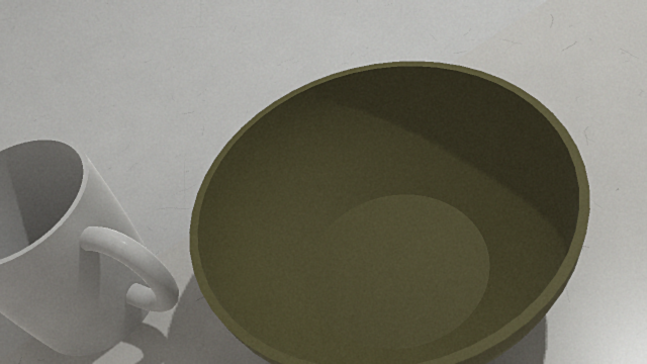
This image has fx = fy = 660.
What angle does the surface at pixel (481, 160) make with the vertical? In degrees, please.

39

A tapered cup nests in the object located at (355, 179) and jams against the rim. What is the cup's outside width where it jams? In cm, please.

14.5

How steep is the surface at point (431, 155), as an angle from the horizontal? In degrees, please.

45

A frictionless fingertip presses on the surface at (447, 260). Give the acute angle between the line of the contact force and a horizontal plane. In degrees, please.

90

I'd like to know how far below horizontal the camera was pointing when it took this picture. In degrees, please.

47

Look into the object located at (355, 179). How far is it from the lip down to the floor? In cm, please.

5.2

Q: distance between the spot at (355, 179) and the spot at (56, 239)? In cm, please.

13.7

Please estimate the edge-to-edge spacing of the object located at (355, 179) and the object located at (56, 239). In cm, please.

1.5

